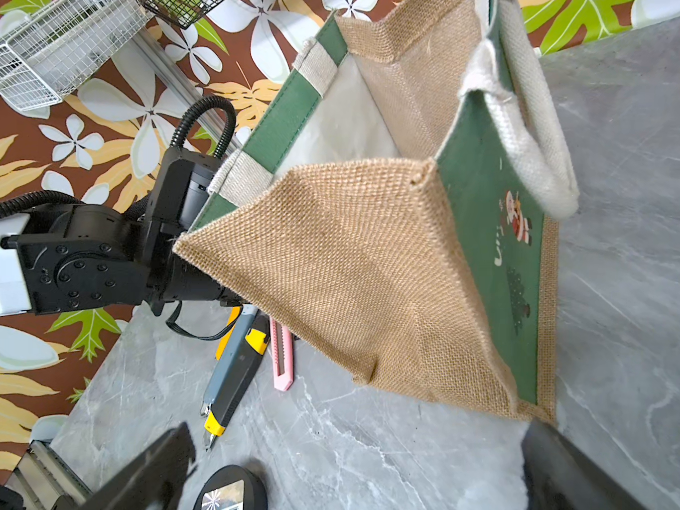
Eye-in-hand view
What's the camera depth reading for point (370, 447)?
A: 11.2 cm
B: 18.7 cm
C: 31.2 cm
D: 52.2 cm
C
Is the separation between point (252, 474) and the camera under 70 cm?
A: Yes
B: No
A
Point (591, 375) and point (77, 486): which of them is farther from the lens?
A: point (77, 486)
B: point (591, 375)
A
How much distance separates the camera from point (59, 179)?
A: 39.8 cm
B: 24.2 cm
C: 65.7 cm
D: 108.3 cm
C
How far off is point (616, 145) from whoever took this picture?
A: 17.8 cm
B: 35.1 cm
B
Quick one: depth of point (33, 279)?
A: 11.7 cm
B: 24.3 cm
B
